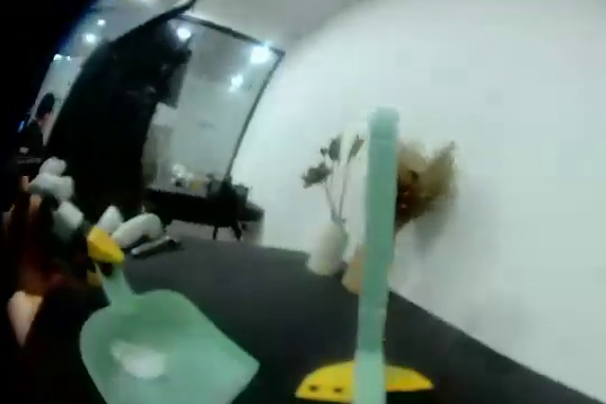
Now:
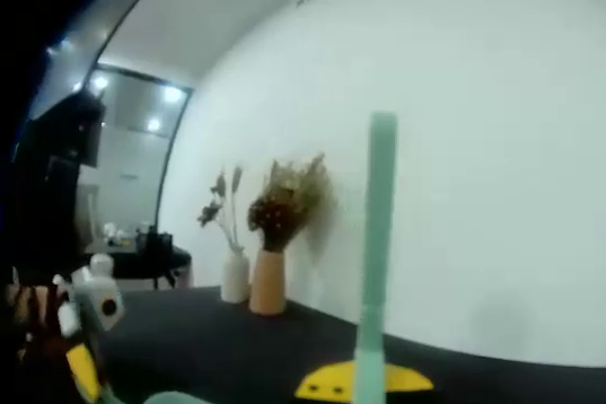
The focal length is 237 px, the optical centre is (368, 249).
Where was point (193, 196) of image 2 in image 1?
[275, 156]
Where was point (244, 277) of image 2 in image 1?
[339, 250]
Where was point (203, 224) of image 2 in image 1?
[308, 185]
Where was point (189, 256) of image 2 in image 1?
[261, 213]
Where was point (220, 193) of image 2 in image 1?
[332, 157]
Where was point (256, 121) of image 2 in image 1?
[364, 92]
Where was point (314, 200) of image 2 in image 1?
[438, 188]
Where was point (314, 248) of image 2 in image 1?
[424, 237]
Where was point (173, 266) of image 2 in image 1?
[242, 219]
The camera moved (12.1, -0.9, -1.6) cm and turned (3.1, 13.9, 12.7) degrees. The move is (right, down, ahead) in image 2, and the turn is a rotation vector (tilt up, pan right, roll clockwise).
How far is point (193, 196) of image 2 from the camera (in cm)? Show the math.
In image 1: (275, 156)
Lens distortion: too large to triangulate
Estimated depth ≈ 105.8 cm
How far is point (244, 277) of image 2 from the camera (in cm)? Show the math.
In image 1: (339, 250)
Lens distortion: too large to triangulate
Estimated depth ≈ 52.2 cm
